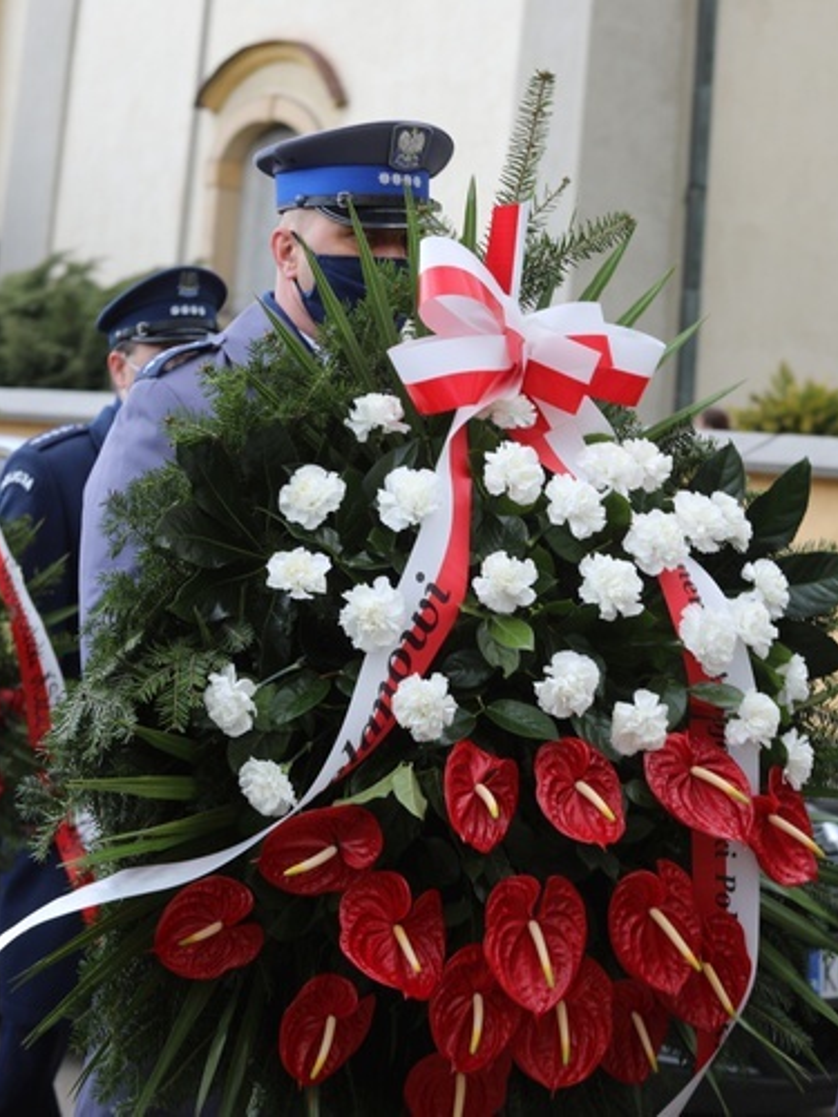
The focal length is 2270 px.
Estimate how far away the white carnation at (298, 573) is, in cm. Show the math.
Opposite edges: (266, 569), (330, 569)
True size ≈ 8.0 cm
Apparent size = 330 - 266 = 64 px
Distance from the camera = focal length · true size / apparent size = 2270 · 8.0 / 64 = 283.8 cm
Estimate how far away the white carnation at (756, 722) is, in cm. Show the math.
Opposite edges: (726, 723), (780, 723)
True size ≈ 6.9 cm
Apparent size = 780 - 726 = 54 px
Distance from the camera = focal length · true size / apparent size = 2270 · 6.9 / 54 = 290.1 cm
